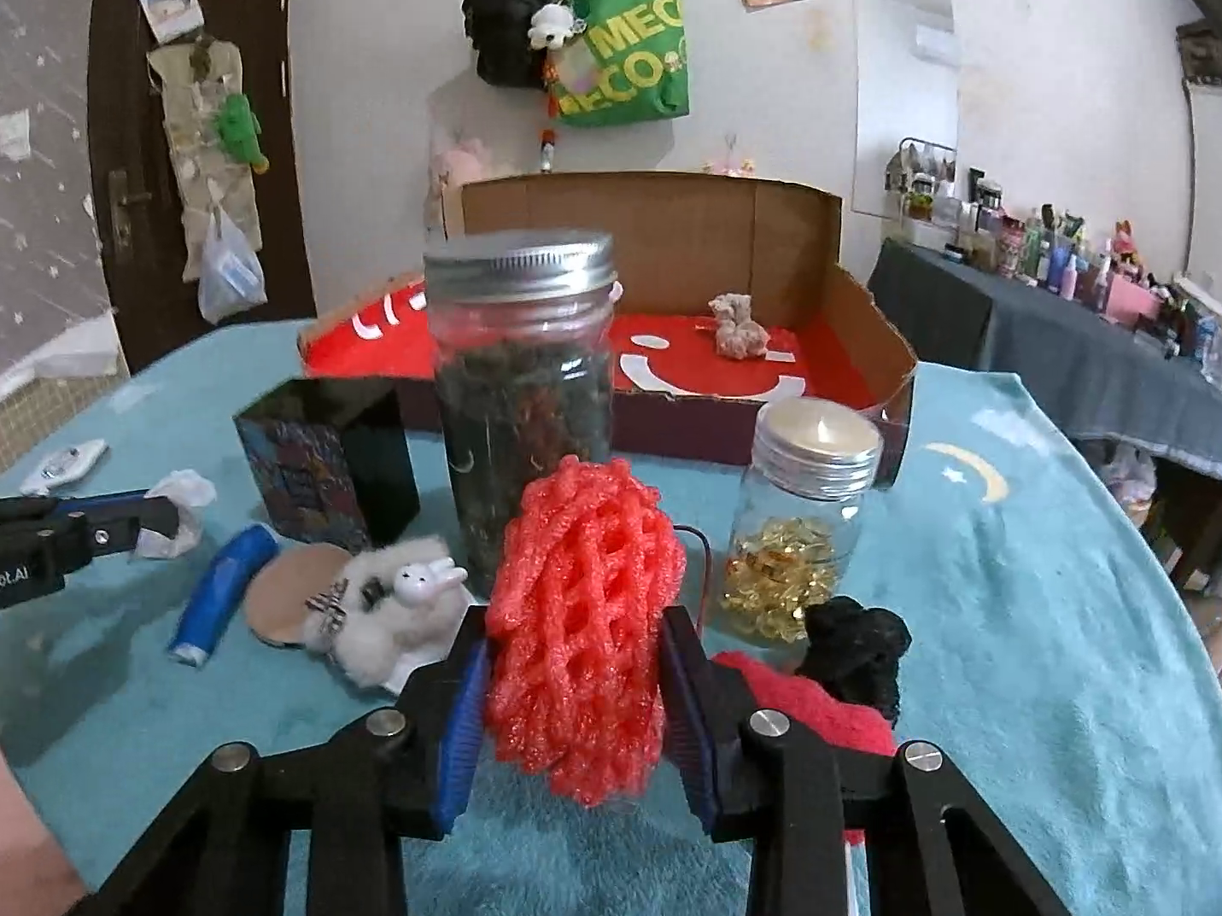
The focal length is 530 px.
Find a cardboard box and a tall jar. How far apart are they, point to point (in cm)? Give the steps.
Cardboard box: at (663, 217), depth ≈ 42.6 cm
Tall jar: at (523, 387), depth ≈ 14.4 cm
Offset in the image plane ≈ 23.6 cm
Depth offset = 42.6 - 14.4 = 28.2 cm
Straight-line distance = sqrt(offset in the image plane^2 + depth offset^2) = sqrt(23.6^2 + 28.2^2) = 36.8 cm
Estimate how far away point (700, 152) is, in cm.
113.1
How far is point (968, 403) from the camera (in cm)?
33.9
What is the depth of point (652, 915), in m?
0.099
